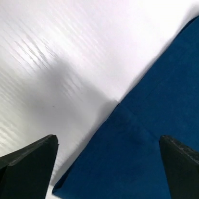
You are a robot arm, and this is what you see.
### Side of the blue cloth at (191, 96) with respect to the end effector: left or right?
right

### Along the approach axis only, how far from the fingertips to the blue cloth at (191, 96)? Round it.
about 8 cm

